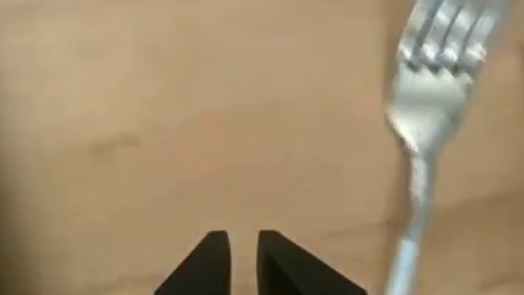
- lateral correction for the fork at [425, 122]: Right
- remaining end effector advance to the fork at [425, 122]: 4.5 cm
